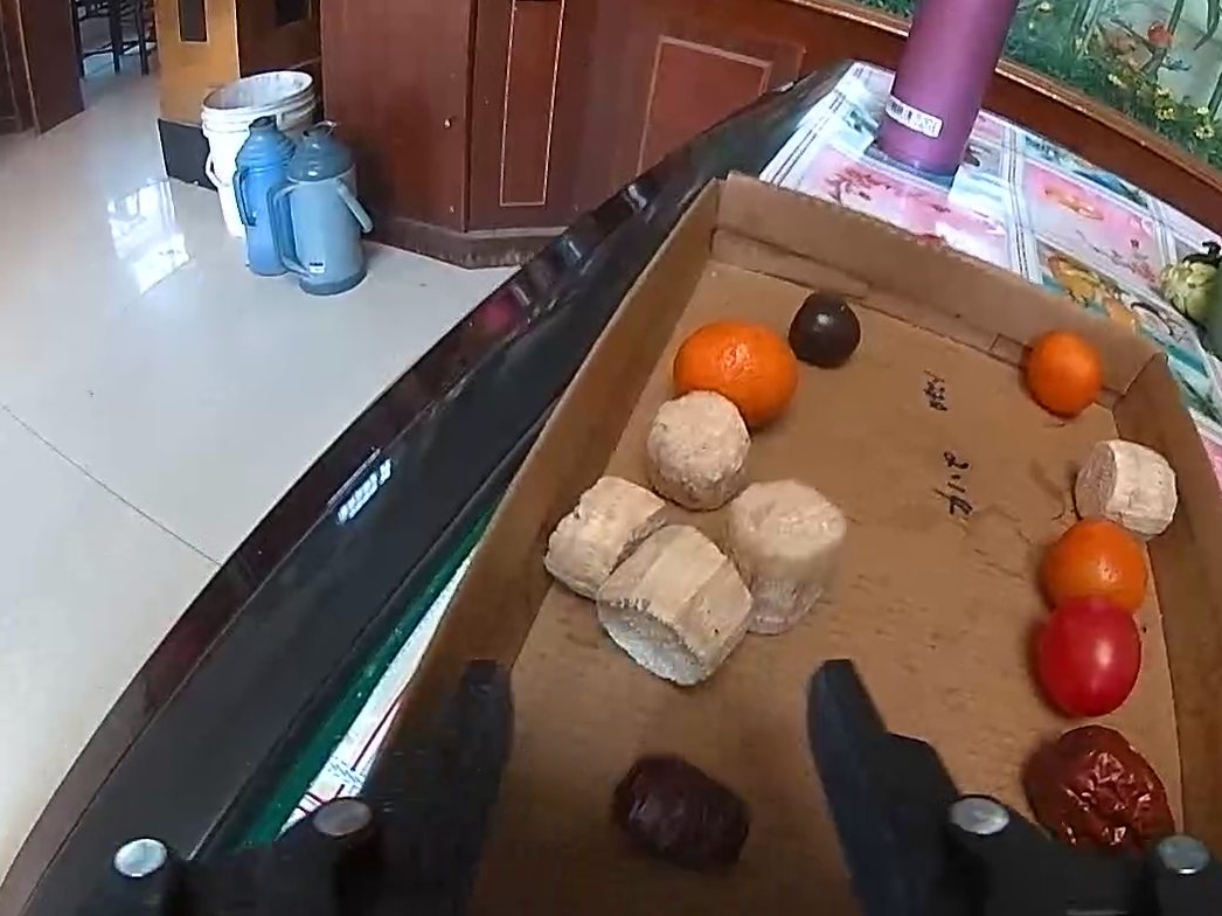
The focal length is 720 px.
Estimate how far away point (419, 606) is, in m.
0.166
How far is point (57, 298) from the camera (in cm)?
129.6
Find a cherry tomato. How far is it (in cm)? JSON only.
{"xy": [1087, 654], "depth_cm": 15.3}
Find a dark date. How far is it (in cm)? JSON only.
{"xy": [680, 812], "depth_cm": 12.9}
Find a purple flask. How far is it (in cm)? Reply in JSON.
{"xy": [970, 18], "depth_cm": 34.6}
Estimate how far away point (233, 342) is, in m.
1.271
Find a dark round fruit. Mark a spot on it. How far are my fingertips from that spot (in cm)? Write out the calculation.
Where the fingertips would meet: at (660, 674), depth ≈ 13.1 cm
Dark round fruit: at (824, 330), depth ≈ 23.5 cm
Ahead = object depth − fingertip depth = 23.5 − 13.1 = 10.4 cm
Right of the fingertips ≈ 5.5 cm
Down from the fingertips ≈ -8.8 cm
Total distance = √(ahead² + right² + down²) = √(10.4² + 5.5² + (-8.8)²) = 14.7 cm
